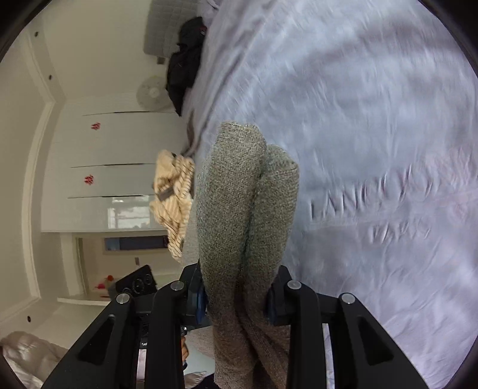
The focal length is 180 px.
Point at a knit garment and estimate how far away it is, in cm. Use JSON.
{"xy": [239, 209], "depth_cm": 7.1}
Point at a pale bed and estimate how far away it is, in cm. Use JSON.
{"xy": [373, 120], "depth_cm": 10.0}
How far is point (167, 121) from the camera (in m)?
2.073
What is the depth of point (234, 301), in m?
0.087
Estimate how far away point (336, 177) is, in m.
0.138
